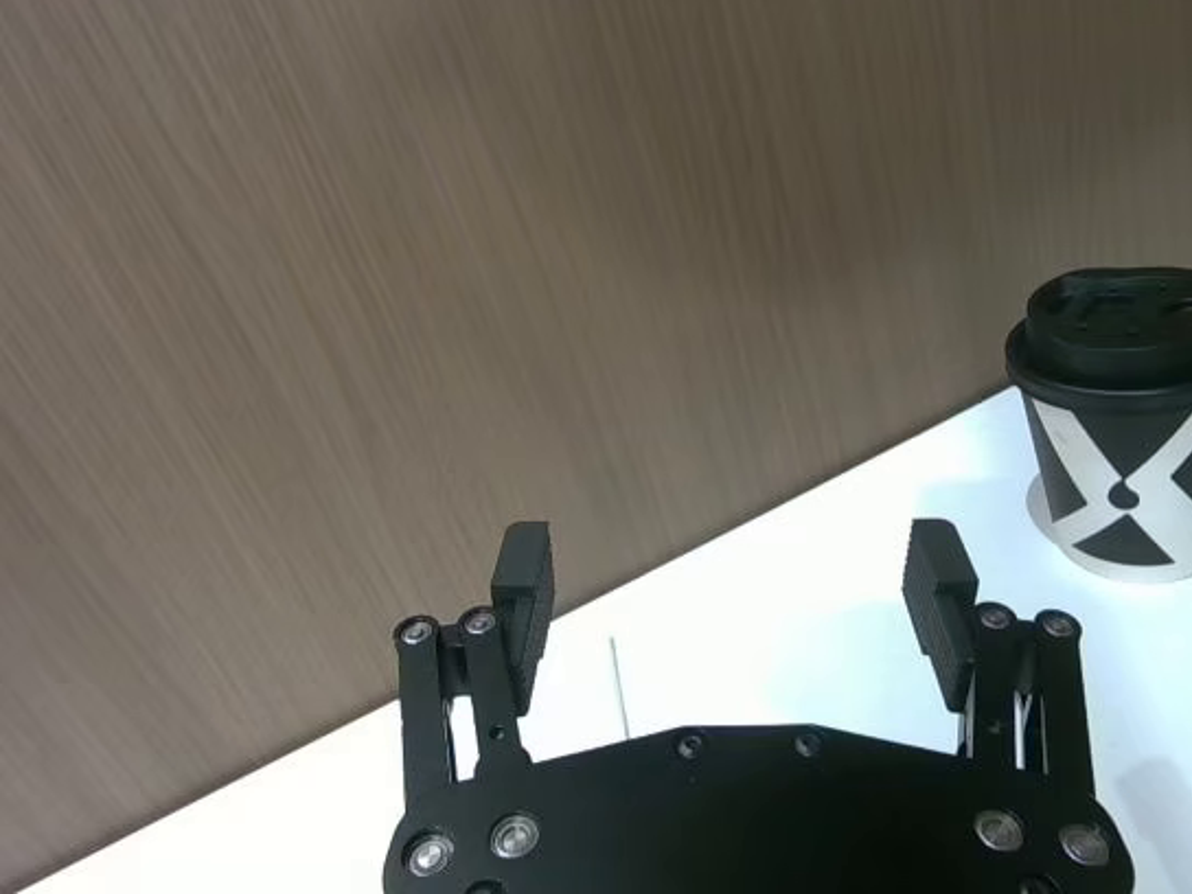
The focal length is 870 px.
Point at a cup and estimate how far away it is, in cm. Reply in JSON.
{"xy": [1136, 367], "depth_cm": 29.2}
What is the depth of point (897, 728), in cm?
30.8
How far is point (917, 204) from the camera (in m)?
0.438
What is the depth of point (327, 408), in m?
0.343
